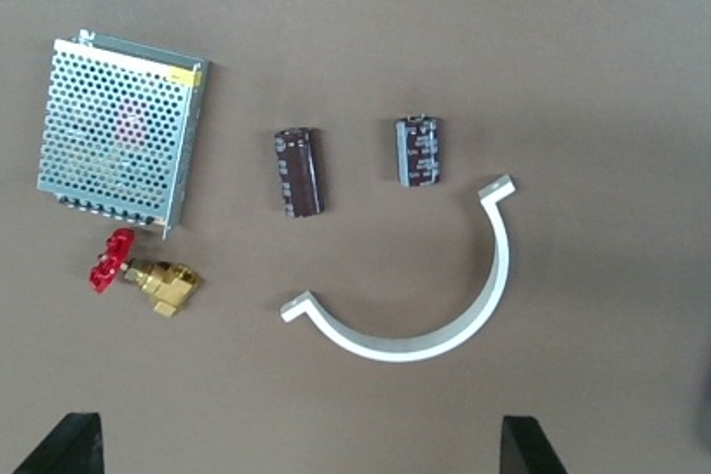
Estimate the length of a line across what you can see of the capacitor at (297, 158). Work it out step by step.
Real size ≈ 6.4 cm
Opposite edges: (294, 127), (303, 216)
Size in pixels = √((303 − 294)² + (216 − 127)²) = 89 px
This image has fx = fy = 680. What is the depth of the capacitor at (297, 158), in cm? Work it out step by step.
Distance from the camera = focal length × real size / size in pixels = 680 × 6.4 / 89 = 48.9 cm
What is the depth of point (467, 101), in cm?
49.1
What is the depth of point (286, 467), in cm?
57.2
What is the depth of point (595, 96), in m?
0.484
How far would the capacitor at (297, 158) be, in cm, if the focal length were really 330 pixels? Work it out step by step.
Distance from the camera = focal length × real size / size in pixels = 330 × 6.4 / 89 = 23.7 cm
